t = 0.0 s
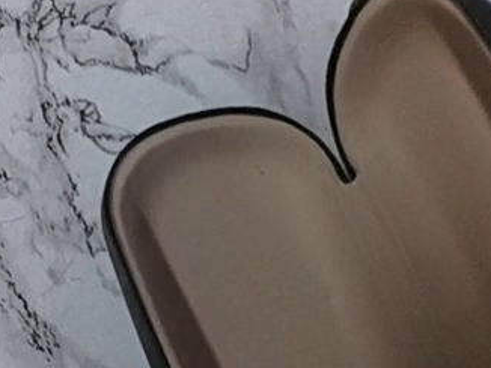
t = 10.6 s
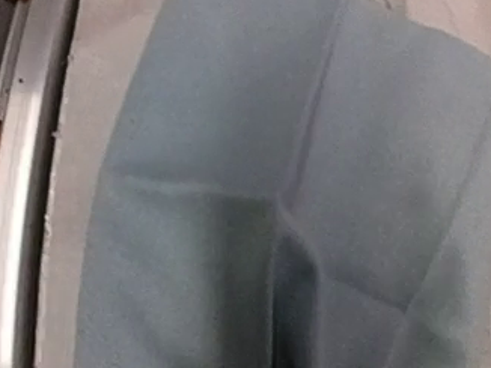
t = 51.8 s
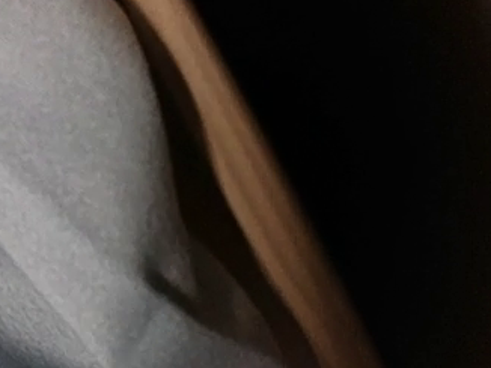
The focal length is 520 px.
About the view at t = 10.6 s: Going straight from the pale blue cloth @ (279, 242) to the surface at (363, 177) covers 2.5 cm.
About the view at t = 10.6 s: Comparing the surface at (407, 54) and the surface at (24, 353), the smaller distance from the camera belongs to the surface at (24, 353).
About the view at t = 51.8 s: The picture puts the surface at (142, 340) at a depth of 7.4 cm.
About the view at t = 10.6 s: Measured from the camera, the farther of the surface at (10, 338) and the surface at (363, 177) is the surface at (363, 177).
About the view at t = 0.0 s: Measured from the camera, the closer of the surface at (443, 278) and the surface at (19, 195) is the surface at (443, 278).
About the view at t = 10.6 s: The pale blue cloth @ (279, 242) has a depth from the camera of 10.7 cm.
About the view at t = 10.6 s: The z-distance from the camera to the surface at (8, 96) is 10.5 cm.
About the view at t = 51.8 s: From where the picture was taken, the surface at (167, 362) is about 7.5 cm away.
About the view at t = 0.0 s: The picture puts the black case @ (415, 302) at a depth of 10.8 cm.
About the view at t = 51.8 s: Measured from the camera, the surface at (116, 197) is 7.2 cm away.
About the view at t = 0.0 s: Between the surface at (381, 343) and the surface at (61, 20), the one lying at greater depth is the surface at (61, 20).
